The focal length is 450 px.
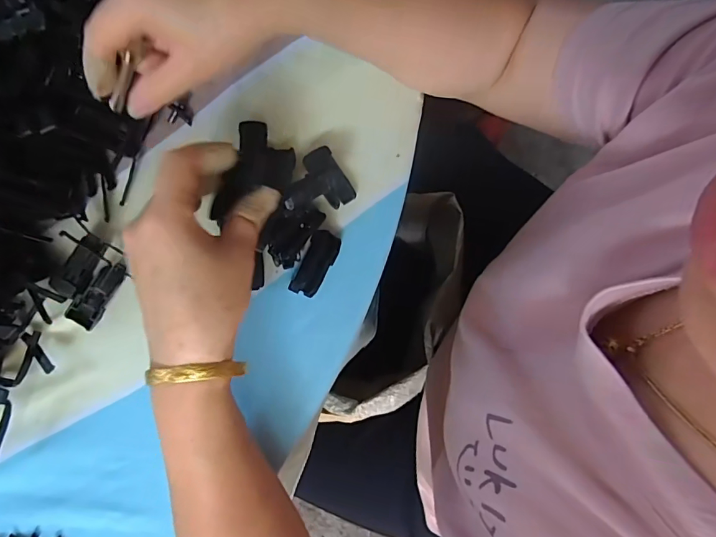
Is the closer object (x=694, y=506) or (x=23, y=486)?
(x=694, y=506)

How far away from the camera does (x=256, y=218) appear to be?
10.09 inches

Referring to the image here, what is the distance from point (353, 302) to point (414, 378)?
19.7 centimetres

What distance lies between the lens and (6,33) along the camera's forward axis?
0.926 feet

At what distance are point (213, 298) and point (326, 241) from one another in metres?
0.111

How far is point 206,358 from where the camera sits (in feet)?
0.728

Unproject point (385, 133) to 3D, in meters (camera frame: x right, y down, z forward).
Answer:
(0.019, -0.103, 0.349)

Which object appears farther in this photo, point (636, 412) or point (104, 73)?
point (104, 73)

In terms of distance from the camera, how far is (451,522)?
0.898 ft

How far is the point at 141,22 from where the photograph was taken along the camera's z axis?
23.3cm

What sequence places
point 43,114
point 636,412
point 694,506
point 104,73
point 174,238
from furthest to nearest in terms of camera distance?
point 43,114, point 104,73, point 174,238, point 636,412, point 694,506

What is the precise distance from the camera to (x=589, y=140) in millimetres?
312

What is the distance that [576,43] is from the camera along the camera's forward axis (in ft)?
0.992

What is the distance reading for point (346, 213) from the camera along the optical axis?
0.332 meters

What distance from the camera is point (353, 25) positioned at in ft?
0.939

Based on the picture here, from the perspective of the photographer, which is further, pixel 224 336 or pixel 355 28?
pixel 355 28

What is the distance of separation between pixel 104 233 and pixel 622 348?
1.075 feet

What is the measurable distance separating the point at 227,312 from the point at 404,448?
18.54 inches

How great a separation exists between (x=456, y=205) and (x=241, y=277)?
0.413 metres

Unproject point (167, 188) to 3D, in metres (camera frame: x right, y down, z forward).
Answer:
(-0.095, -0.040, 0.217)

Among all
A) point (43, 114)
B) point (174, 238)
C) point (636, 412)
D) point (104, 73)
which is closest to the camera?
point (636, 412)

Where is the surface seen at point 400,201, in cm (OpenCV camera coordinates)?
(2.9, -4.9, 33.8)

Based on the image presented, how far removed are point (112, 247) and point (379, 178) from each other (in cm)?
19.8
